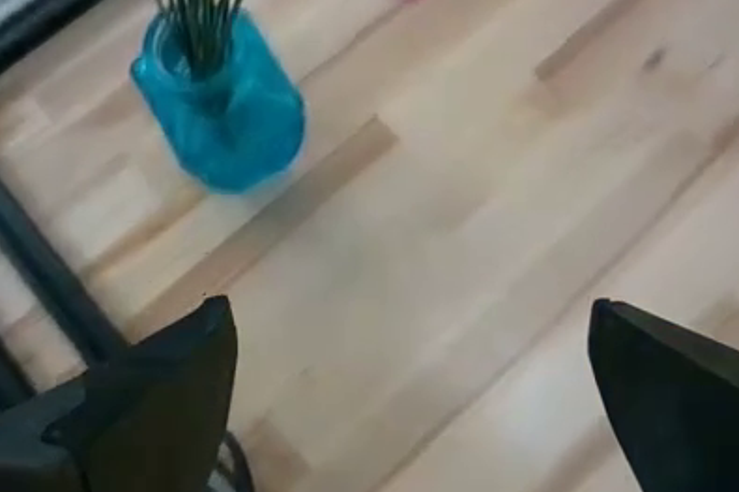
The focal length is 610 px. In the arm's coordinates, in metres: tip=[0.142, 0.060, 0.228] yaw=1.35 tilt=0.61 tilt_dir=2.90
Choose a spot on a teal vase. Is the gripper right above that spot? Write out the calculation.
Teal vase: at (229, 113)
Spot straight below the gripper: (375, 365)
Offset right in the picture ≈ -0.068 m
Offset up in the picture ≈ 0.109 m
Picture right, in the arm's axes = (cos(yaw), sin(yaw)) = (cos(1.35), sin(1.35)) = (0.219, 0.976)
Picture up, in the arm's axes = (-sin(yaw), cos(yaw)) = (-0.976, 0.219)
Move = offset right · picture right + offset up · picture up = -0.068 · (0.219, 0.976) + 0.109 · (-0.976, 0.219) = (-0.121, -0.042) m
New position = tip + move = (0.142, 0.060) + (-0.121, -0.042) = (0.021, 0.018) m
Length of the move = √((-0.121)² + (-0.042)²) = 0.128 m
Lined up (within 0.02 m)? 0.128 ≥ 0.02, so no
